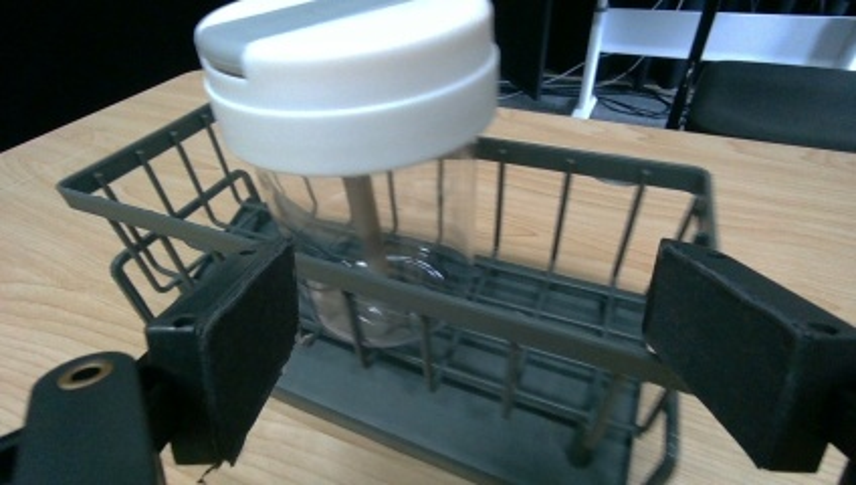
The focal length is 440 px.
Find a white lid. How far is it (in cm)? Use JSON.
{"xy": [352, 95], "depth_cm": 9.8}
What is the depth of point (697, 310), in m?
0.08
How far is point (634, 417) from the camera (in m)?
0.17
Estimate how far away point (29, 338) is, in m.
0.24
